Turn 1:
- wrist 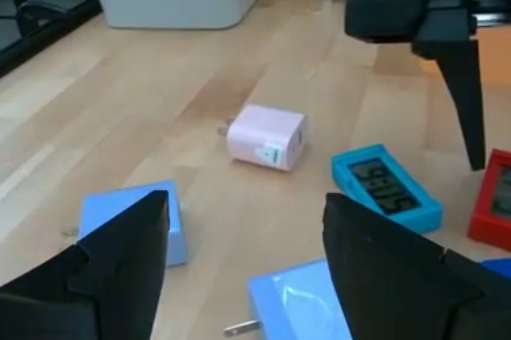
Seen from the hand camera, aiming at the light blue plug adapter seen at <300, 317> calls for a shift down.
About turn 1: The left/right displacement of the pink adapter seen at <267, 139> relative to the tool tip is 31 millimeters to the right.
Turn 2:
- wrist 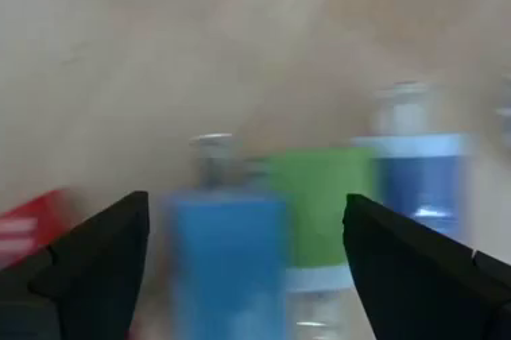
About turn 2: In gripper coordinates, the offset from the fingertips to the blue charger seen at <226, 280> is 4 millimeters to the left, 13 millimeters down and 10 millimeters back.
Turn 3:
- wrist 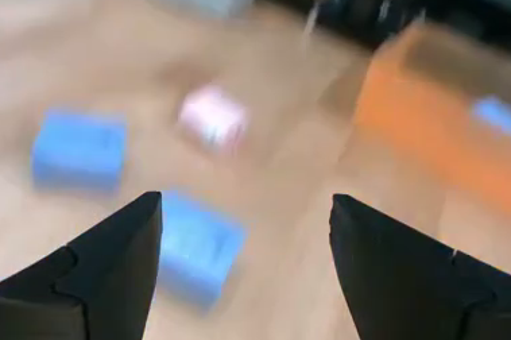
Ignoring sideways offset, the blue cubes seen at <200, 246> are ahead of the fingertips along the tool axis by 114 millimeters.
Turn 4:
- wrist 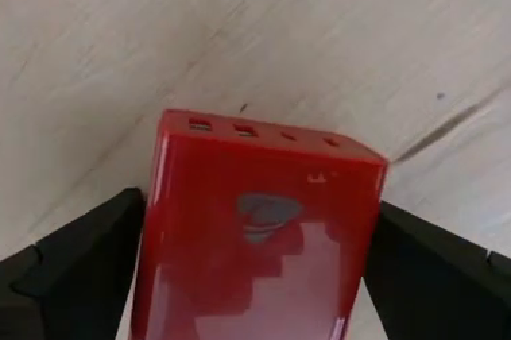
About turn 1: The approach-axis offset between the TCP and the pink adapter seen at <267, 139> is 171 millimeters.
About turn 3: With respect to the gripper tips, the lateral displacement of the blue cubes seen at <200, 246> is 12 millimeters to the left.
